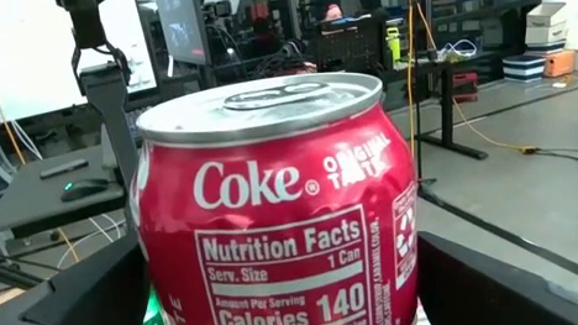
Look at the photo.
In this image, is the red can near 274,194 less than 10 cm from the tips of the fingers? Yep
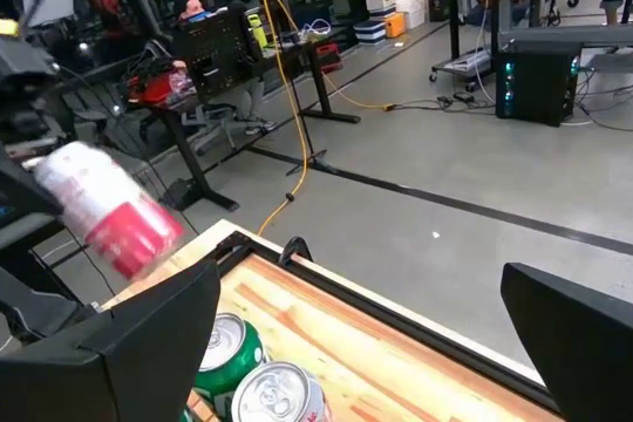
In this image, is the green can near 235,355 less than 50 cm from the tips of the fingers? Yep
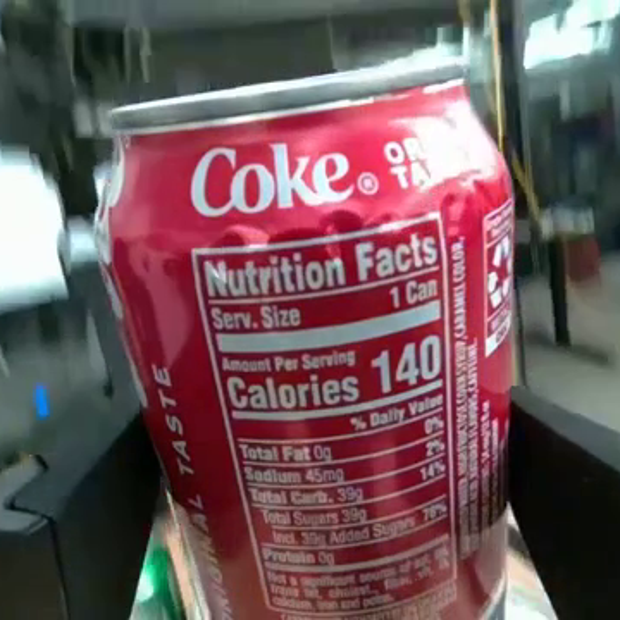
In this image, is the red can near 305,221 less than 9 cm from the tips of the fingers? Yep
